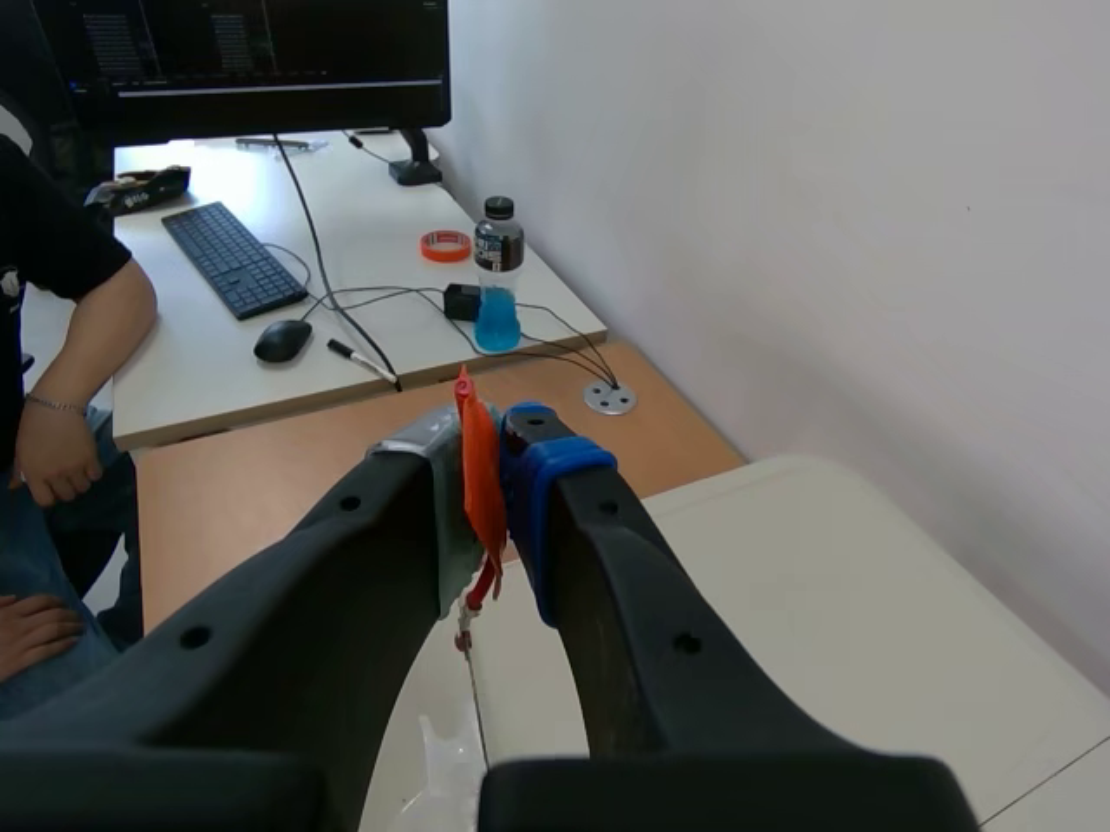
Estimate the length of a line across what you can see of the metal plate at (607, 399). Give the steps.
Physical size ≈ 7.1 cm
Opposite edges: (586, 393), (634, 405)
Apparent size = sqrt((634 - 586)^2 + (405 - 393)^2) = 49 px
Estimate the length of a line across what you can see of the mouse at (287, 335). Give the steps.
Physical size ≈ 8.3 cm
Opposite edges: (263, 360), (303, 320)
Apparent size = sqrt((303 - 263)^2 + (360 - 320)^2) = 57 px
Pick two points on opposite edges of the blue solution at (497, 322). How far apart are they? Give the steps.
Physical size ≈ 9.2 cm
Opposite edges: (497, 288), (497, 351)
Apparent size = 351 - 288 = 63 px
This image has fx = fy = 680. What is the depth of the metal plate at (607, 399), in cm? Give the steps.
Distance = focal length * physical size / apparent size = 680 * 7.1 / 49 = 98.5 cm
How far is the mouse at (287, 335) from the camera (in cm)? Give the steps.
Distance = focal length * physical size / apparent size = 680 * 8.3 / 57 = 99.0 cm
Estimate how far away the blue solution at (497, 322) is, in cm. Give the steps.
Distance = focal length * physical size / apparent size = 680 * 9.2 / 63 = 99.3 cm
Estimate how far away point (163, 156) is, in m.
1.444
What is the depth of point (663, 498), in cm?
51.9
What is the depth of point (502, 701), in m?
0.392
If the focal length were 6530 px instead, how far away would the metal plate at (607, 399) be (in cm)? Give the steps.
Distance = focal length * physical size / apparent size = 6530 * 7.1 / 49 = 946.2 cm
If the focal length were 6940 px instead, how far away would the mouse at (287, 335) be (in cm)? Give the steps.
Distance = focal length * physical size / apparent size = 6940 * 8.3 / 57 = 1010.6 cm
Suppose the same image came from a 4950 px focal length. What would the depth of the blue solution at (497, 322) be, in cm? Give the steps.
Distance = focal length * physical size / apparent size = 4950 * 9.2 / 63 = 722.9 cm
